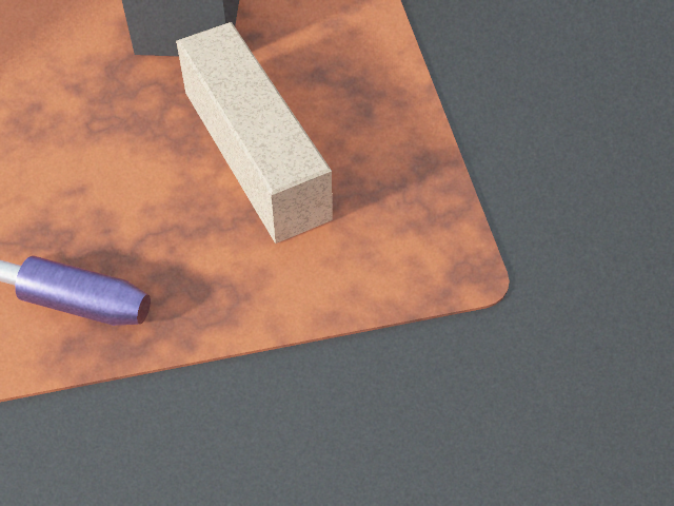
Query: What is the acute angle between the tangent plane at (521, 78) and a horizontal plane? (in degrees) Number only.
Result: 0
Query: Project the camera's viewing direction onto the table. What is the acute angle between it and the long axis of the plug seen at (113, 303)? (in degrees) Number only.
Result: 73
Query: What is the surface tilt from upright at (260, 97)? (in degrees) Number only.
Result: 90
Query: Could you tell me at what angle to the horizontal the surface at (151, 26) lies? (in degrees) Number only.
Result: 90
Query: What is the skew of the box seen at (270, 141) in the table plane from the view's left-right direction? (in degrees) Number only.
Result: 62
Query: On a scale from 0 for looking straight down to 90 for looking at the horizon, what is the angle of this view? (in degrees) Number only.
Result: 35
